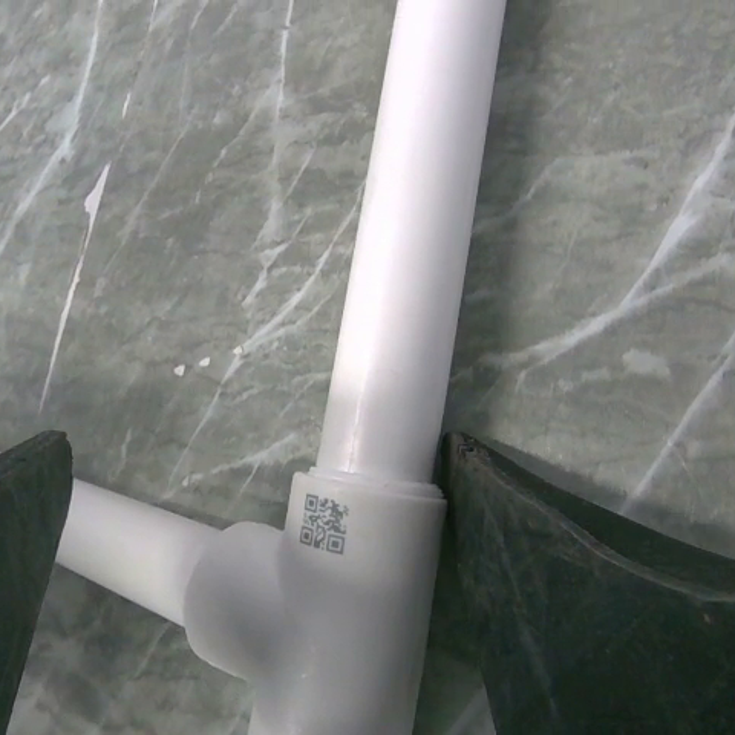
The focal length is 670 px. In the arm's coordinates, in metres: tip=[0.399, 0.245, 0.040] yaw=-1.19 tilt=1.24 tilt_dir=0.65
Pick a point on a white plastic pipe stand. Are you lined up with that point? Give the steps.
White plastic pipe stand: at (307, 613)
Spot straight below the gripper: (331, 462)
Gap right in the picture ≈ 0.013 m, ignoring height (the point only appears left of the landing spot because of the viewpoint)
Gap up in the picture ≈ -0.034 m
Picture right, in the arm's axes = (cos(yaw), sin(yaw)) = (cos(-1.19), sin(-1.19)) = (0.372, -0.928)
Picture up, in the arm's axes = (-sin(yaw), cos(yaw)) = (0.928, 0.372)
Move = gap right × picture right + gap up × picture up = 0.013 × (0.372, -0.928) + (-0.034) × (0.928, 0.372) = (-0.027, -0.025) m
Goal = tip + move = (0.399, 0.245) + (-0.027, -0.025) = (0.372, 0.220) m
Length of the move = √((-0.027)² + (-0.025)²) = 0.037 m
Lined up (within 0.02 m)? 0.037 ≥ 0.02, so no
